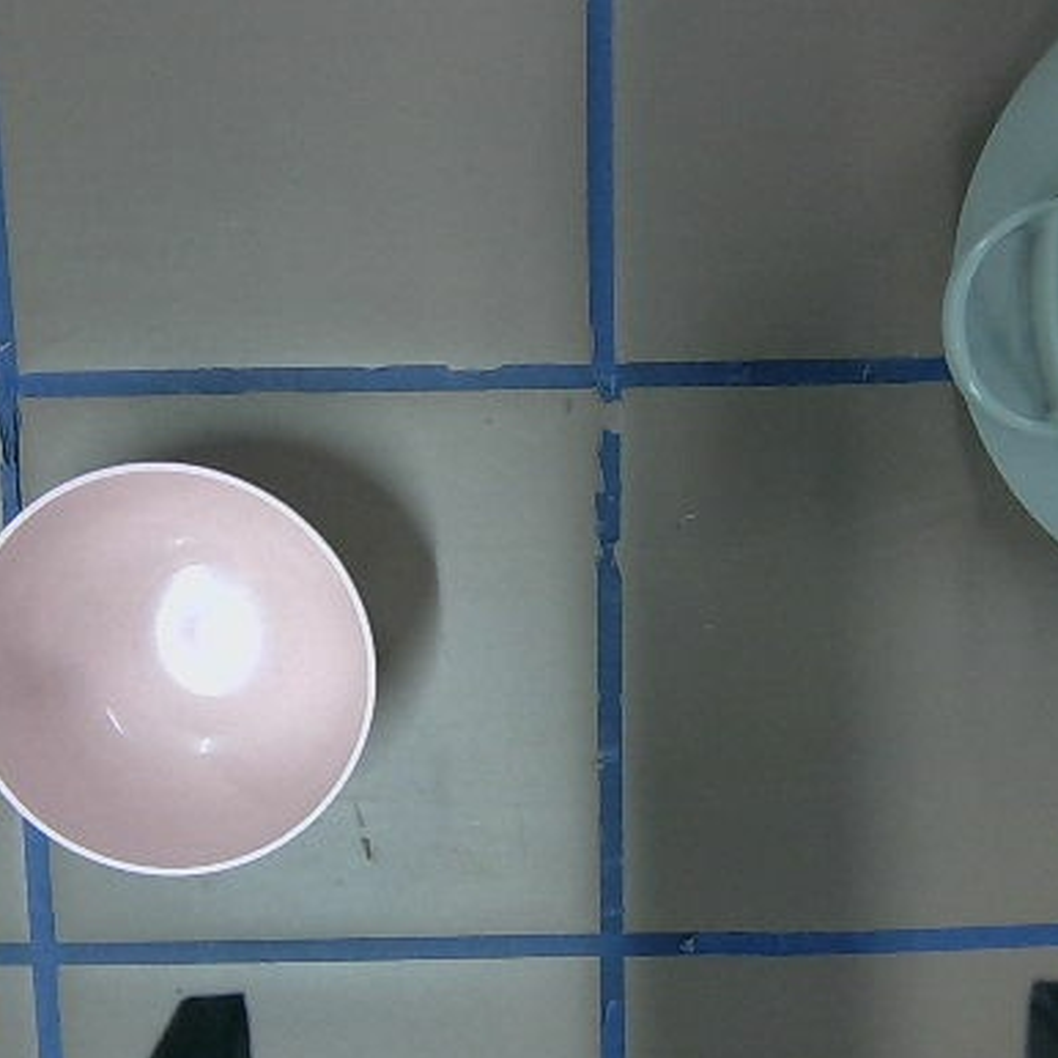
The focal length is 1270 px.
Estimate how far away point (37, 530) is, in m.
0.459
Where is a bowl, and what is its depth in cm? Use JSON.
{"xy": [168, 659], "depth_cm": 51.0}
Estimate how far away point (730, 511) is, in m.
0.507
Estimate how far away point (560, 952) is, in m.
0.532
